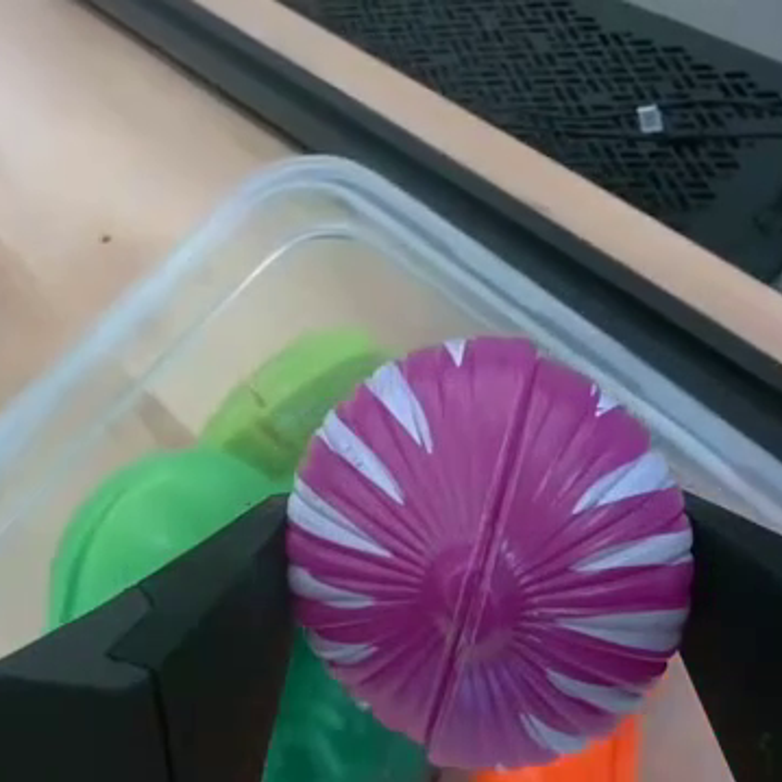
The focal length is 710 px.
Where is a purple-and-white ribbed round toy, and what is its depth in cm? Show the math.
Position in the image: (491, 541)
Edge pixels: (340, 404), (638, 701)
Apparent size = √((638 − 340)² + (701 − 404)²) = 421 px
Real size ≈ 5.3 cm
Distance from the camera = focal length × real size / apparent size = 710 × 5.3 / 421 = 8.9 cm
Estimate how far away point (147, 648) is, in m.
0.061
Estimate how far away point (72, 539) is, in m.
0.131
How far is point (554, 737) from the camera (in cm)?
8.8
